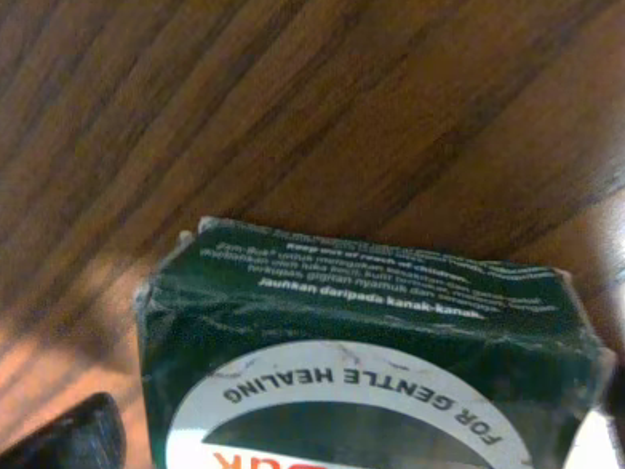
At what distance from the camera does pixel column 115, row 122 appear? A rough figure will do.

About 0.09 meters

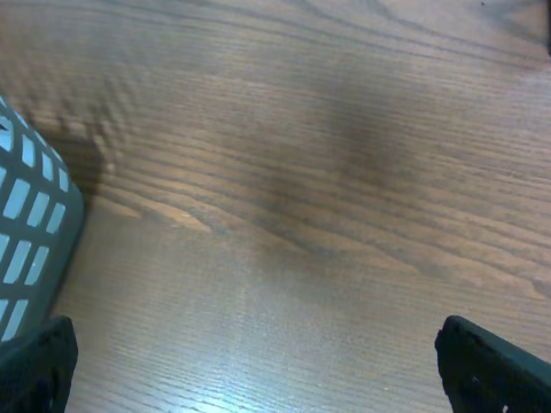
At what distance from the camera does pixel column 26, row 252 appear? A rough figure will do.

About 0.23 meters

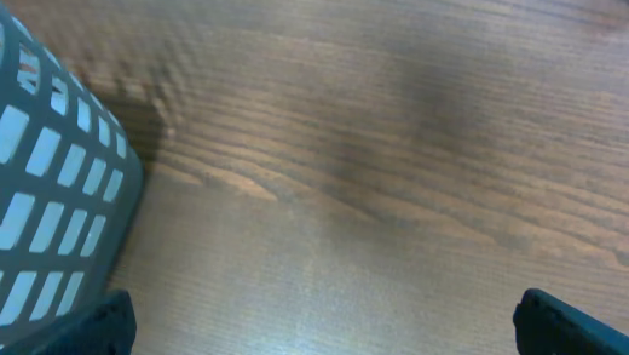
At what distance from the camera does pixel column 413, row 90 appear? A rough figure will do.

About 0.32 meters

